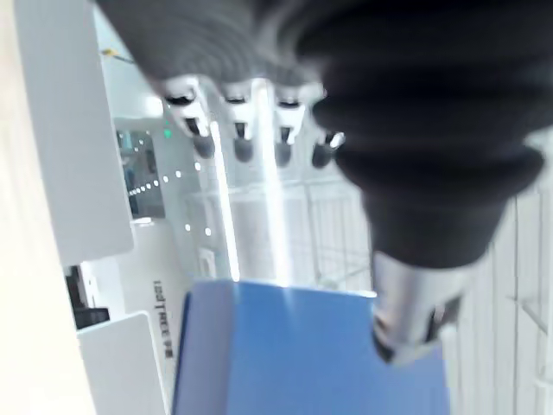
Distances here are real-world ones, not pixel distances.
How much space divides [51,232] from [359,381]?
33.2cm

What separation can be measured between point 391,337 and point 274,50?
0.143 m

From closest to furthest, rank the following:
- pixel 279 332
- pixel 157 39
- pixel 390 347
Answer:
pixel 157 39
pixel 390 347
pixel 279 332

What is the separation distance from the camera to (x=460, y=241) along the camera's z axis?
67 millimetres

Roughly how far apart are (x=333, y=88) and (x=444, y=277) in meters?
0.080

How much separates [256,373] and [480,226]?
19.6 cm

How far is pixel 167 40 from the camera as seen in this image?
0.210 feet

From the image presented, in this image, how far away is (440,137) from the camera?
0.048 metres

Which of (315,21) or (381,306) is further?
(381,306)

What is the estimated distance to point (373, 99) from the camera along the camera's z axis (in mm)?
51

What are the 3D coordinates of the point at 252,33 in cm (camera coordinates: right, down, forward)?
(-0.6, -3.5, 5.2)

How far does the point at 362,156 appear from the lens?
62 mm

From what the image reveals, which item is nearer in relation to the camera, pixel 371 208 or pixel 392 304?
pixel 371 208

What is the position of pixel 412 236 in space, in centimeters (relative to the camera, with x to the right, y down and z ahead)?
(3.6, 0.6, 7.2)

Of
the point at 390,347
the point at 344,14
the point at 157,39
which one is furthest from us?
the point at 390,347

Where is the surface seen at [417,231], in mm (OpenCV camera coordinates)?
(35, 5, 67)

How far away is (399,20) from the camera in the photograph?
0.039m

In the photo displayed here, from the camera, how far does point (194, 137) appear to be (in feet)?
0.492

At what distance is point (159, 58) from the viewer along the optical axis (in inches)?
2.91

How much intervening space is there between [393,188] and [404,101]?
19 millimetres

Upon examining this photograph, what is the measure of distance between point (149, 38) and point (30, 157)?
0.917ft

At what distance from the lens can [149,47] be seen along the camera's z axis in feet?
0.224

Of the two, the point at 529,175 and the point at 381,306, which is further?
the point at 381,306
